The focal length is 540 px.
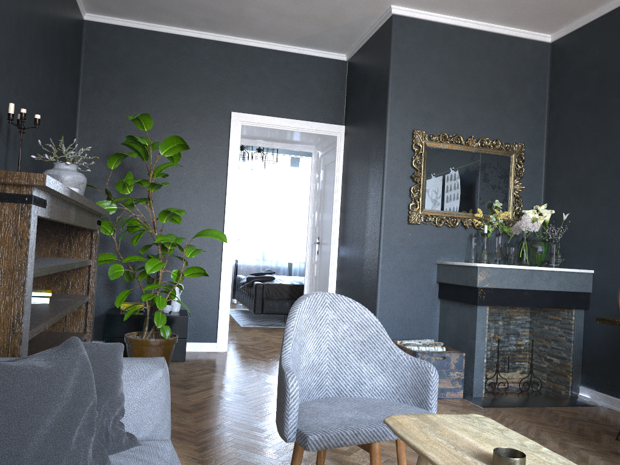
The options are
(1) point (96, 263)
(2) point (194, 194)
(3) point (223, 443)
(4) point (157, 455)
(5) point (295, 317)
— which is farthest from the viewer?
(2) point (194, 194)

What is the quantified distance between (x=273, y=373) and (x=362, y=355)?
2.27m

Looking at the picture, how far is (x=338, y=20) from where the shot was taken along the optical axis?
15.3 feet

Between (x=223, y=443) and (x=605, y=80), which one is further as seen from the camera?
(x=605, y=80)

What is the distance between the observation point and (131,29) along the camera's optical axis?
16.1 feet

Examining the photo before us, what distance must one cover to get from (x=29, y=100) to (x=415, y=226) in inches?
114

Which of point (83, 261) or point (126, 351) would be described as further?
point (126, 351)

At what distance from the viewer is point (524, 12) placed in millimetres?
4297

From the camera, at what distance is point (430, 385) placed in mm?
2011

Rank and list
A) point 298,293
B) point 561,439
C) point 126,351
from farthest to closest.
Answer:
point 298,293 → point 126,351 → point 561,439

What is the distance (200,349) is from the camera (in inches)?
197

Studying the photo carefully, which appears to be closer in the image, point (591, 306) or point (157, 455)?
point (157, 455)

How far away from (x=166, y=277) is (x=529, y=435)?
330cm

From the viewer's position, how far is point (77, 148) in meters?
4.79

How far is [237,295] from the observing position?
8666 mm

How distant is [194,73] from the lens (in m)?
5.06

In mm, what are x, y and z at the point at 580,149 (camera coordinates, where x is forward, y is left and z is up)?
(4297, -2164, 735)

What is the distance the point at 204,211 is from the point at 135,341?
5.45 feet

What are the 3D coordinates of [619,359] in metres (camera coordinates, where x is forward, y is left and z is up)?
(3.80, -2.19, -0.84)

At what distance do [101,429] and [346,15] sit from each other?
4060mm

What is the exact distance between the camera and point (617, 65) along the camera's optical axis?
3983 millimetres

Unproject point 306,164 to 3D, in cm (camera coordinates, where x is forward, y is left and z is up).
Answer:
(999, 6, 142)

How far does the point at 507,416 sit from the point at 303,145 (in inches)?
151
